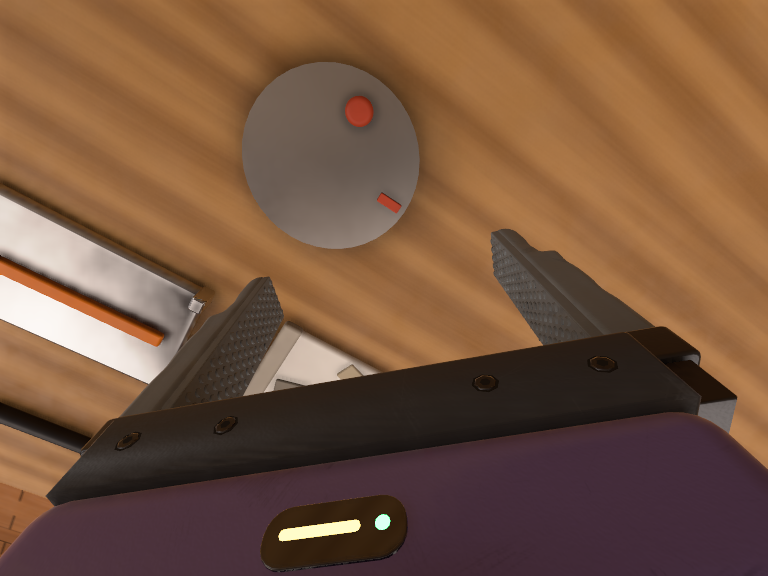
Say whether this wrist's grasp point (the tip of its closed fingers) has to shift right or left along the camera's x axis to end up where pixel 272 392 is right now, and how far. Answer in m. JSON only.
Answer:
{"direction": "left", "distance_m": 0.023}

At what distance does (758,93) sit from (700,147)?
51mm

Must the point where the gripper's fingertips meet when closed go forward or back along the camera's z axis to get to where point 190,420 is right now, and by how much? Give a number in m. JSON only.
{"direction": "back", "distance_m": 0.110}

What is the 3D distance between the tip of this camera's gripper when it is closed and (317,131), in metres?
0.156

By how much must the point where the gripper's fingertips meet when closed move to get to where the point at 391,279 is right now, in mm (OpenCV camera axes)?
(8, -2, 171)

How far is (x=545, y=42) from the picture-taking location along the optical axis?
0.902 ft

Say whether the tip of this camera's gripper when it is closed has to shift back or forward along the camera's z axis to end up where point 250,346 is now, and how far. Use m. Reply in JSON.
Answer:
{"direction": "back", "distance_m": 0.034}

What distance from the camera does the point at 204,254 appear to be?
1.135 feet

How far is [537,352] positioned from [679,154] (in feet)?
1.132

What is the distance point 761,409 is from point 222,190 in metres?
0.629

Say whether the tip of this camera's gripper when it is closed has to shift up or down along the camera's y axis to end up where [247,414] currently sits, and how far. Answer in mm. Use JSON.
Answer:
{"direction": "down", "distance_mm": 31}

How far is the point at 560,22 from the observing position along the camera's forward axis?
0.885 feet

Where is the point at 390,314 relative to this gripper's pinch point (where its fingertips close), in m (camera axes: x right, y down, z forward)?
(0.008, 0.033, 0.187)

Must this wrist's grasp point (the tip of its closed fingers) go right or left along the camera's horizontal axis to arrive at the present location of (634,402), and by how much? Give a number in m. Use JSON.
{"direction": "right", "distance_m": 0.039}

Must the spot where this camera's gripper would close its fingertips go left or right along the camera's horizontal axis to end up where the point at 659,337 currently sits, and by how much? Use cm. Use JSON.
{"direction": "right", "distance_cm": 6.2}

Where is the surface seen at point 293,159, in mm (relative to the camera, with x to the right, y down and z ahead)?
(-71, -101, 289)

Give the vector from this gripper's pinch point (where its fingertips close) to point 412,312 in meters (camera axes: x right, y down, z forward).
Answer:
(0.030, 0.031, 0.186)

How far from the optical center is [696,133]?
30.1 cm

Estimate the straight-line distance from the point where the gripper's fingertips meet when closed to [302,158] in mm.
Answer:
155

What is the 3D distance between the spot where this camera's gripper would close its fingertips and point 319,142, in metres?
0.153
